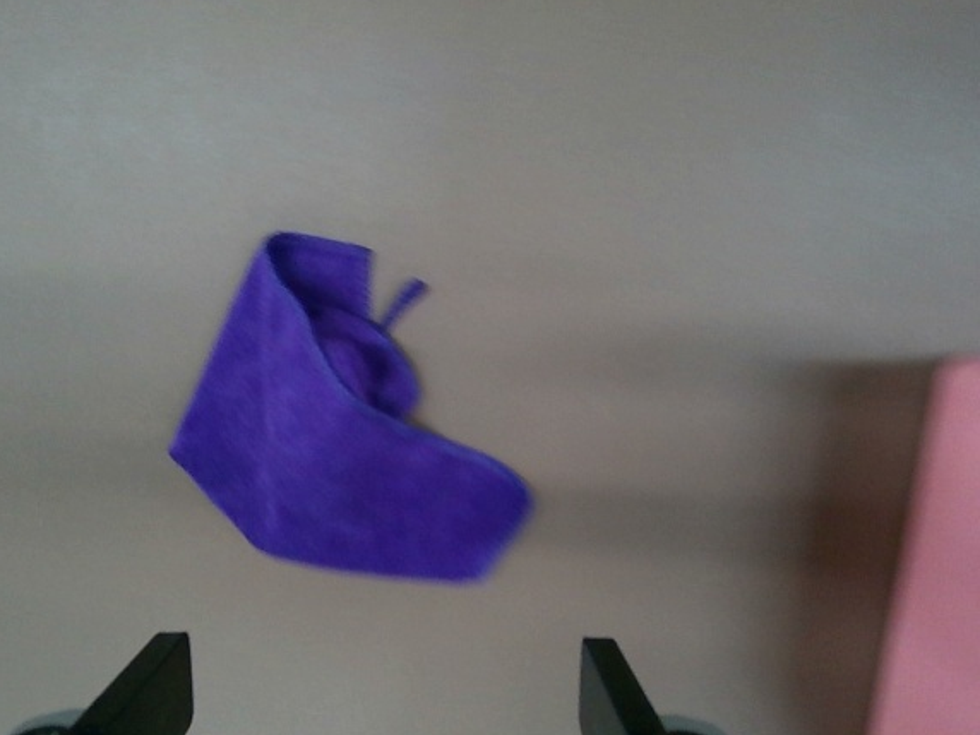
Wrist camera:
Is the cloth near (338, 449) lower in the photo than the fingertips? No.
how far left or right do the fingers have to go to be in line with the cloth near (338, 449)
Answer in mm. Left by 34 millimeters.
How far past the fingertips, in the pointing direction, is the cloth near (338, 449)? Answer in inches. Roughly 6.1 inches.
